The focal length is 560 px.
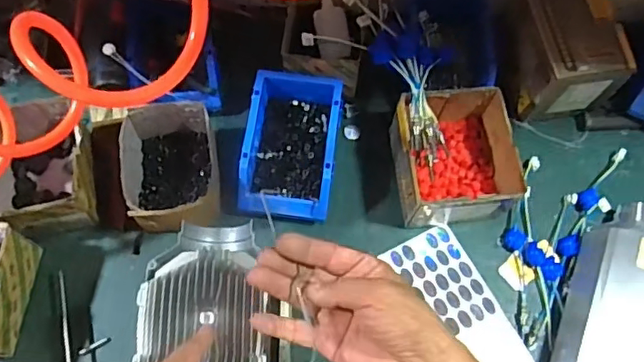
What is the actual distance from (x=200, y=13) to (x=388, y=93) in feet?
1.449

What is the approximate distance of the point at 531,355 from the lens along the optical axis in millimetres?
692

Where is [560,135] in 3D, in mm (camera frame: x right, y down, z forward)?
(343, -66, 803)

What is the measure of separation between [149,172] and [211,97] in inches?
5.18

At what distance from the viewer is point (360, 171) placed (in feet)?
2.560

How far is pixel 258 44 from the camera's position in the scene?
77.7 centimetres

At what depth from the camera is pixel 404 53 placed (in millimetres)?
690

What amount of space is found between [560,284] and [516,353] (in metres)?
0.109

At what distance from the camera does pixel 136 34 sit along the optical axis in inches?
29.43

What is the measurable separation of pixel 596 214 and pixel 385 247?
0.952ft

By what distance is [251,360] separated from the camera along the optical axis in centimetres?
51.0

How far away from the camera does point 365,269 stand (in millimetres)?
455

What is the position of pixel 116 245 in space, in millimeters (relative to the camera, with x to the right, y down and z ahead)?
(-267, 84, 729)

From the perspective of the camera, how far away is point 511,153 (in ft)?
2.277

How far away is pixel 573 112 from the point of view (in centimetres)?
79.8

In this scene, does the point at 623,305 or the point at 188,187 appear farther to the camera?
the point at 188,187

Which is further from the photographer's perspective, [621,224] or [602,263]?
[621,224]

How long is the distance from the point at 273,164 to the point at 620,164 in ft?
1.583

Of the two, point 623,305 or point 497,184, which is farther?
point 497,184

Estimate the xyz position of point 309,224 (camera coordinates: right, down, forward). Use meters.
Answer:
(-0.016, 0.057, 0.738)

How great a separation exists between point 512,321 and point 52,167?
63.6cm
